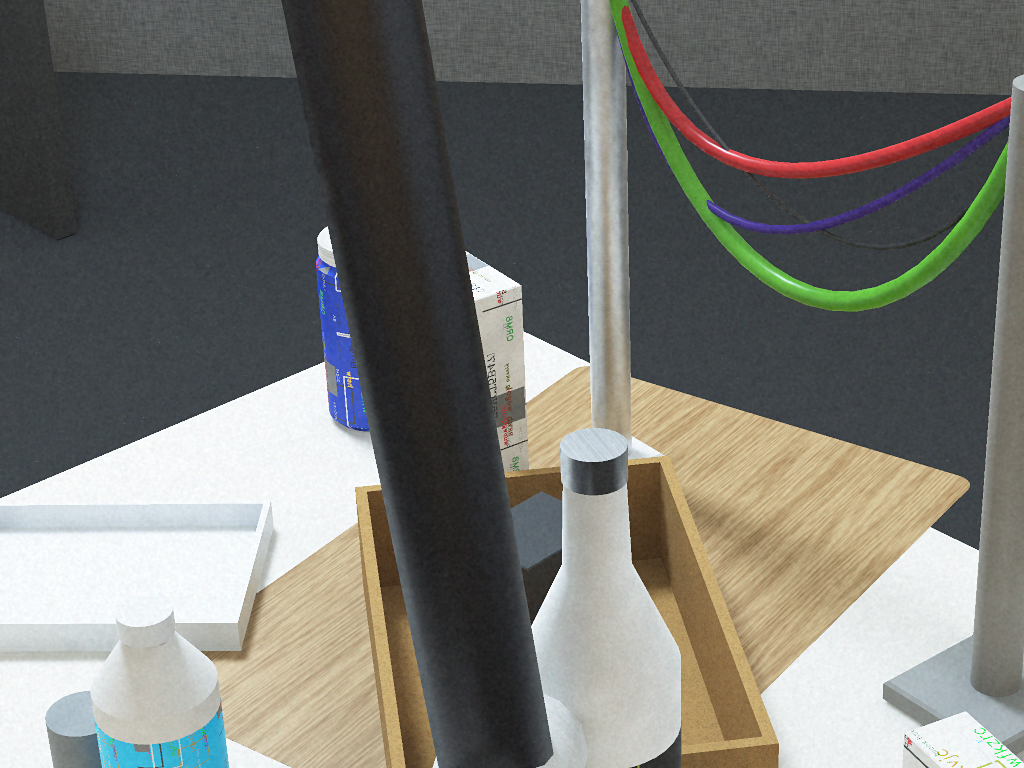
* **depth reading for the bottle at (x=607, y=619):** 1.0 m
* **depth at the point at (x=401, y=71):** 0.8 m
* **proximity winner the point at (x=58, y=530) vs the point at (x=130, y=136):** The point at (x=58, y=530)
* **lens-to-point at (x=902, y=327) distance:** 3.4 m
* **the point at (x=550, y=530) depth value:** 1.3 m
